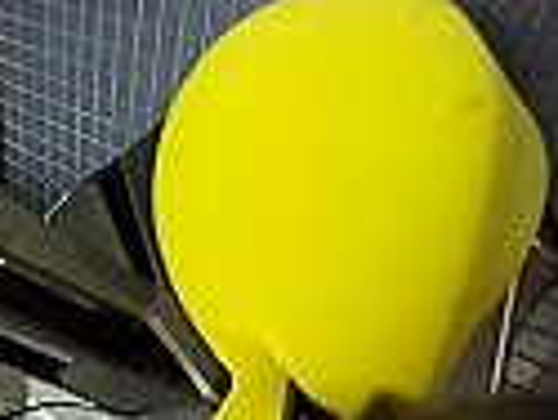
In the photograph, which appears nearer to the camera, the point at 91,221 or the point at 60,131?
the point at 91,221

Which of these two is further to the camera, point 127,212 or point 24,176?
point 24,176

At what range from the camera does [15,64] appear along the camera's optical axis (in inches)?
36.32

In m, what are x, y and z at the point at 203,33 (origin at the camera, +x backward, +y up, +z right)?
(-0.675, 0.307, -0.133)

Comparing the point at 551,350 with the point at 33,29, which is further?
the point at 33,29

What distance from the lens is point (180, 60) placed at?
71.3cm

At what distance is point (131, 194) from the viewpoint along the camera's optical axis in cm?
52.6

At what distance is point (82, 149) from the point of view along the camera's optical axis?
90.2cm

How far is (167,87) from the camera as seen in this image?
74.7cm

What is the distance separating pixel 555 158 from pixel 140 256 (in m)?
0.56

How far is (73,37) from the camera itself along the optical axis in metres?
0.82

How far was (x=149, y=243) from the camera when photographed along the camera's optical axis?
514mm

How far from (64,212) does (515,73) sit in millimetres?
637

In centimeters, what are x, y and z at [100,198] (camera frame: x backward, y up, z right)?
(-50.5, 1.5, -23.6)

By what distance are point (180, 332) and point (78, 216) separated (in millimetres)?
301

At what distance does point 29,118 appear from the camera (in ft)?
3.13

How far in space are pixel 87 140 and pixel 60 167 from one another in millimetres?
135

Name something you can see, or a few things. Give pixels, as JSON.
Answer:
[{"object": "yellow sponge", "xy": [345, 189]}]
